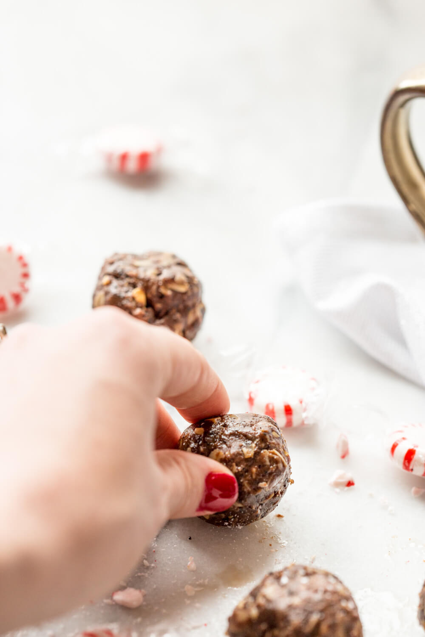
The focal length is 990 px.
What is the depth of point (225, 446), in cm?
29.0
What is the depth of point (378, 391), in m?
0.371
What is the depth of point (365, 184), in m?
0.513
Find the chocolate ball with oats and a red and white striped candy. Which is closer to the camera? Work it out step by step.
Chocolate ball with oats: pixel (245, 462), depth ~ 28.6 cm
Red and white striped candy: pixel (286, 397), depth ~ 34.8 cm
Depths: 28.6 < 34.8
Closer to the camera: chocolate ball with oats
